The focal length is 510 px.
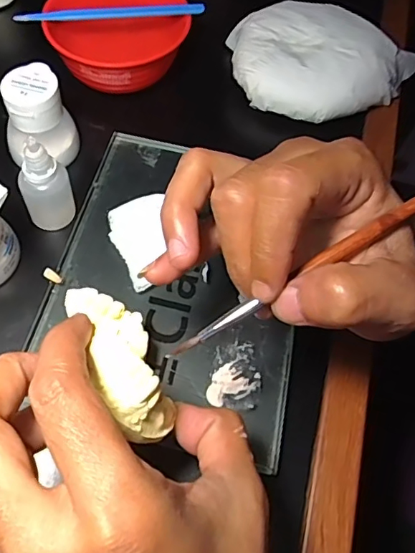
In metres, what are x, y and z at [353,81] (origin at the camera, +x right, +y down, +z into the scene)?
(0.107, -0.144, 0.367)

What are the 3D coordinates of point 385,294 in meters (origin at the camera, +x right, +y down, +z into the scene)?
(0.063, 0.006, 0.188)

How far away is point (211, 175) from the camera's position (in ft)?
0.717

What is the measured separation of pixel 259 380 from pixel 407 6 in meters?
1.094

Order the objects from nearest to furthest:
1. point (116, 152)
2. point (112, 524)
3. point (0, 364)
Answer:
point (112, 524) → point (0, 364) → point (116, 152)

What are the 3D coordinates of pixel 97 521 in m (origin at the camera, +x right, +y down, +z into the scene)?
(-0.031, 0.067, 0.146)

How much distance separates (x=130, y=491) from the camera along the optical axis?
0.498 feet

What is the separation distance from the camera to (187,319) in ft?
1.021

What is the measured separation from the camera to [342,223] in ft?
0.704

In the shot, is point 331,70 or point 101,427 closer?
point 101,427

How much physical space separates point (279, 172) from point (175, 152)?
20.0 centimetres

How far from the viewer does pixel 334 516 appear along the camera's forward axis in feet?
0.903

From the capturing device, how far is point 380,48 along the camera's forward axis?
384mm

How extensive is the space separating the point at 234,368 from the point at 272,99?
0.204m

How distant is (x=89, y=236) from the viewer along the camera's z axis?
0.325 metres

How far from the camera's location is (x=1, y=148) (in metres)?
0.351

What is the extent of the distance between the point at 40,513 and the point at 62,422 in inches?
0.99

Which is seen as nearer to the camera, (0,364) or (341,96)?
(0,364)

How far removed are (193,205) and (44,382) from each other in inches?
3.58

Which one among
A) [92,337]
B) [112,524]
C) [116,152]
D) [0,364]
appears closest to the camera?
[112,524]

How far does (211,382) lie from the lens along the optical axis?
28.9 cm

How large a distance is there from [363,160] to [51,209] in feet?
0.648

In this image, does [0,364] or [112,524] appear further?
[0,364]
